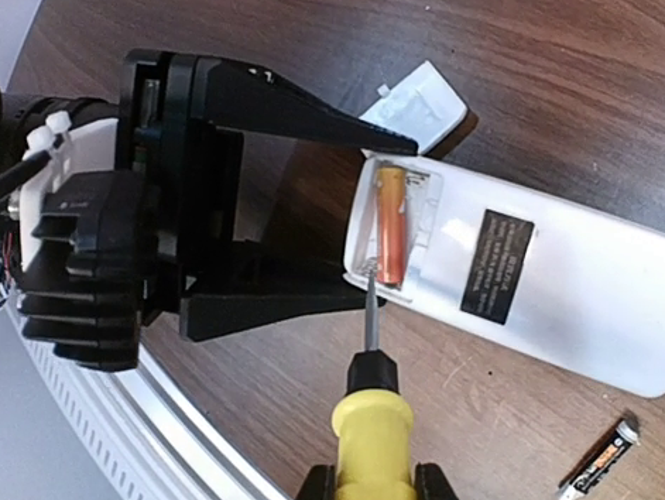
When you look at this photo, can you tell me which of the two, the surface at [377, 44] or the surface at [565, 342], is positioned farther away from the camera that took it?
The surface at [377, 44].
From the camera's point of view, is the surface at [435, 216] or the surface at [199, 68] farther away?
The surface at [435, 216].
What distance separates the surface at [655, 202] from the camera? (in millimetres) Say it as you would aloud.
One hundred fifty-one millimetres.
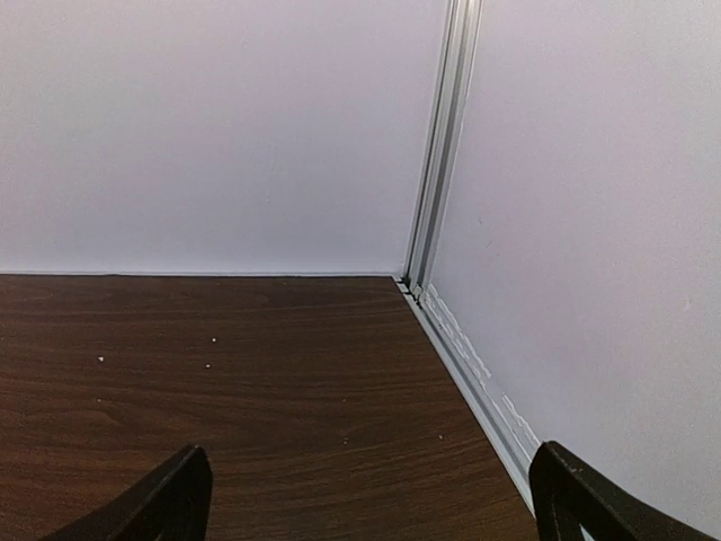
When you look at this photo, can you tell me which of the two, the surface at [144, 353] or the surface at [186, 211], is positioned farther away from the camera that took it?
The surface at [186, 211].
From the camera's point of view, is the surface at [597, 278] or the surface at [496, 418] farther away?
The surface at [496, 418].
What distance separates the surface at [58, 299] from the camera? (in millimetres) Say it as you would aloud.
Three hundred forty-eight millimetres.
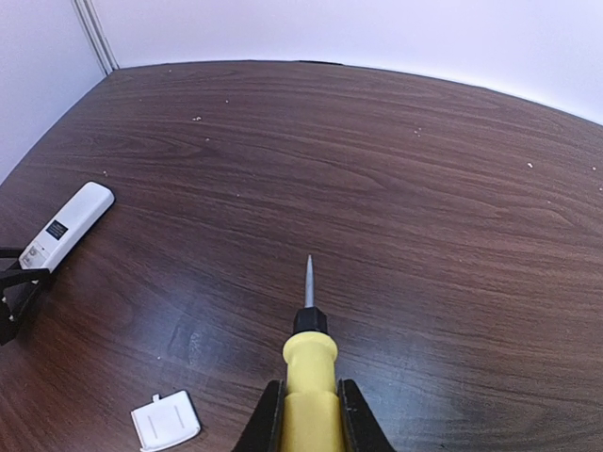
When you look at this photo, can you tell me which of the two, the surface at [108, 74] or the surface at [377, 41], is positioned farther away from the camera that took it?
The surface at [108, 74].
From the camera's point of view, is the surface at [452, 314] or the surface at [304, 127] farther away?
The surface at [304, 127].
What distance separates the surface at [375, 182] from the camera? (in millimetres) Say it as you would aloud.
Two hundred ninety-six millimetres.
